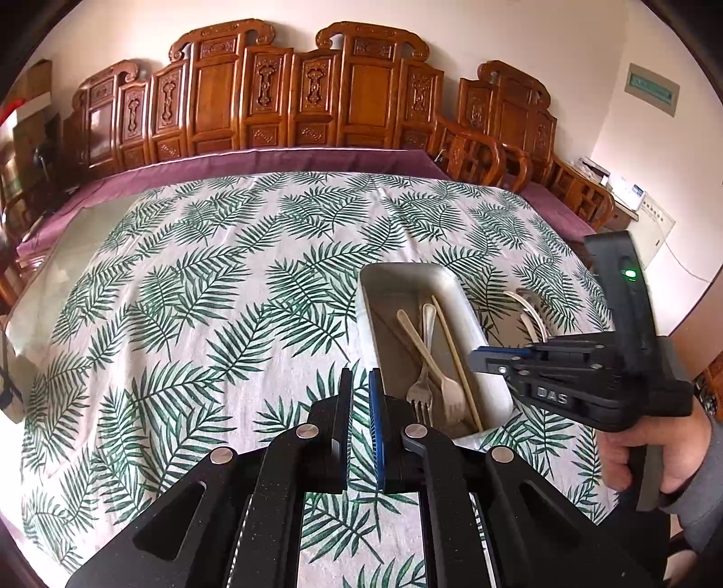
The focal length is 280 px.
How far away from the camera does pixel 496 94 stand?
39.46 inches

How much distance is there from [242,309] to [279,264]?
91 mm

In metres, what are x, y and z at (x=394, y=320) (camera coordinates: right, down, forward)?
(0.040, 0.015, 0.337)

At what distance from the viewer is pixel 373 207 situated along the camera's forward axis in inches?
20.40

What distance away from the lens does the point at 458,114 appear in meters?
1.075

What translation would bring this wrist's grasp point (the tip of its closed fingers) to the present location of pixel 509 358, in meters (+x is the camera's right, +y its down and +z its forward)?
(0.113, 0.004, 0.057)

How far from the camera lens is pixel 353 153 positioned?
3.398ft

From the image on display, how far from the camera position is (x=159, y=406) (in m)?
0.222

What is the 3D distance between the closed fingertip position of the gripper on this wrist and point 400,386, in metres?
0.164

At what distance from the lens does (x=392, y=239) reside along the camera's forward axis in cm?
45.5

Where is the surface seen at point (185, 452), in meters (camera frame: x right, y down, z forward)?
(-0.167, 0.137, 0.199)

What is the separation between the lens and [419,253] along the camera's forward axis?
17.13 inches

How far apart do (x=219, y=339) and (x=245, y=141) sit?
1.128 m

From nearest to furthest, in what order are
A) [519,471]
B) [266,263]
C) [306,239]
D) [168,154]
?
[519,471]
[266,263]
[306,239]
[168,154]

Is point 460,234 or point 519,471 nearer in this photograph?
point 519,471

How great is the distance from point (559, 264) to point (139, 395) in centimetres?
77.1

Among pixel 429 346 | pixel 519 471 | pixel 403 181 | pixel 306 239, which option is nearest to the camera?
pixel 519 471

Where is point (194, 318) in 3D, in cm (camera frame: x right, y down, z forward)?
(-20.6, 1.3, 30.1)

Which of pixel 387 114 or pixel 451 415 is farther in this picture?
pixel 387 114

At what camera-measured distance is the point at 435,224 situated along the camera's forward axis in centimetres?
51.0

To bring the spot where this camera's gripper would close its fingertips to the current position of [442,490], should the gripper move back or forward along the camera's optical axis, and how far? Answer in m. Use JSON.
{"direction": "back", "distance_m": 0.073}

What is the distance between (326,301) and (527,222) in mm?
592

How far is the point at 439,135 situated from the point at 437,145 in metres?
0.051

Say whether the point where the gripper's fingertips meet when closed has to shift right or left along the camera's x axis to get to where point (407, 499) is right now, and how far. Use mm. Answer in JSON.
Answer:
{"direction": "right", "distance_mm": 42}

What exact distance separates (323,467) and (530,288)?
47.6cm

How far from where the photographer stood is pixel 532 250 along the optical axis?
519 mm

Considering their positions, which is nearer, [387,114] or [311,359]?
[311,359]
